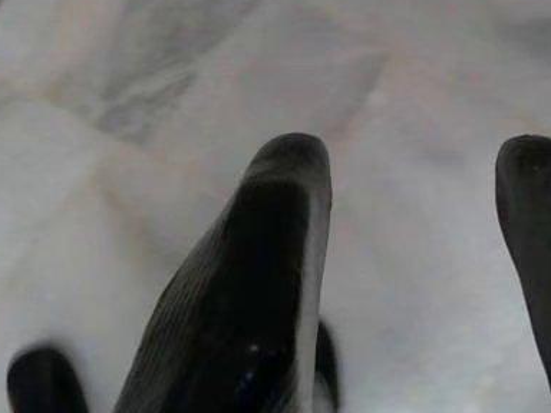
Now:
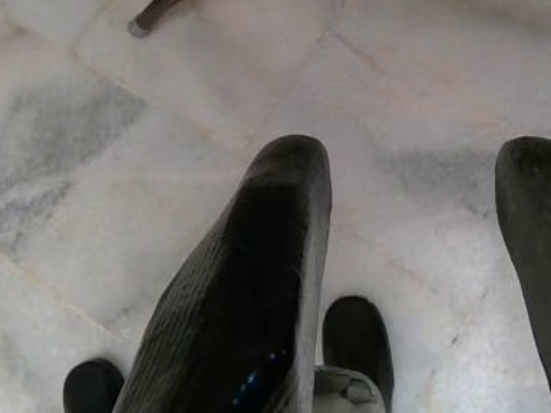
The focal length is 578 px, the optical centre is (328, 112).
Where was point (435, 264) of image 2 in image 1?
out of view
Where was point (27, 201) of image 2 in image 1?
[151, 94]
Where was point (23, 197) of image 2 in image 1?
[146, 90]
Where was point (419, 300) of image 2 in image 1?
out of view
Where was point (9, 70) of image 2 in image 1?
out of view
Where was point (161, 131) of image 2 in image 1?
[280, 17]
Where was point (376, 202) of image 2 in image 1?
[506, 69]
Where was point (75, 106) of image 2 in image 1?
[190, 1]
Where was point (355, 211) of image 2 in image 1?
[485, 78]
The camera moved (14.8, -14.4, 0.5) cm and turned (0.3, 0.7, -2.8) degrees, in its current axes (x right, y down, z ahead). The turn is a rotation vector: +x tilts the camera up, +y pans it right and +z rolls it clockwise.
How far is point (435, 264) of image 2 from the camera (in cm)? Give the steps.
Same point in image 1: out of view, so can't triangulate
Depth ≈ 65.3 cm
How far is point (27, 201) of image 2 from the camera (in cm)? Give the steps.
Same point in image 1: (151, 94)
Lens distortion: small
Corrected for the turn = (151, 94) rotated by (-0.3, -0.7, 2.8) degrees = (144, 88)
Shift in x = 144 - 27 = 117 px
Pixels from centre = 144 - 328 = -184 px
Depth = (focal length · move right - pixels from centre · move ahead) / shift = (578 · 14.8 - (-184) · 0.5) / 117 = (8554.4 - (-92)) / 117 = 8646.4 / 117 = 73.9 cm
